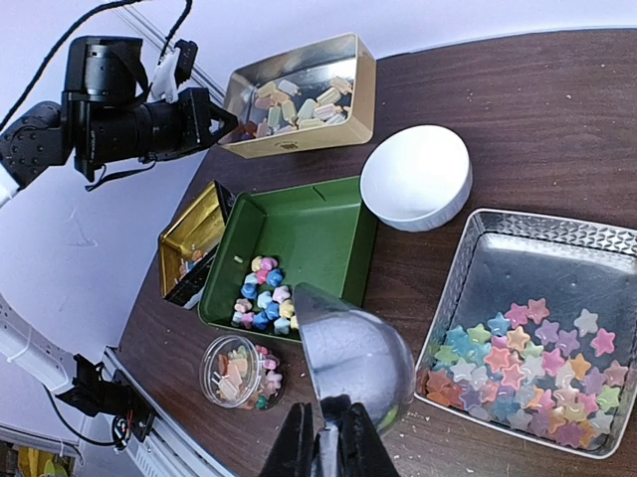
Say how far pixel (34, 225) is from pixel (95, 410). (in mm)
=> 406 mm
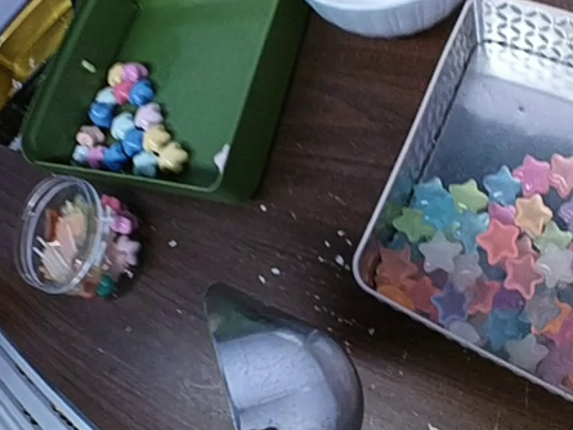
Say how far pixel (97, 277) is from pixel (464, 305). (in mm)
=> 231 mm
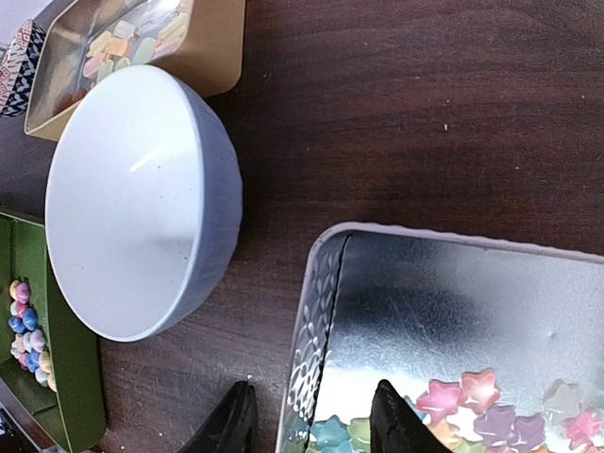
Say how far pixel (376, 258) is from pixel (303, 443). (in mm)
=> 104 mm
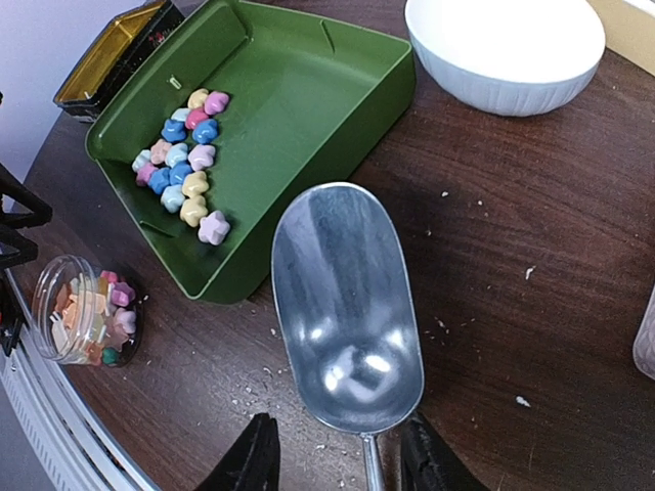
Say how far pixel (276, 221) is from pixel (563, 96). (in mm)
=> 167 mm
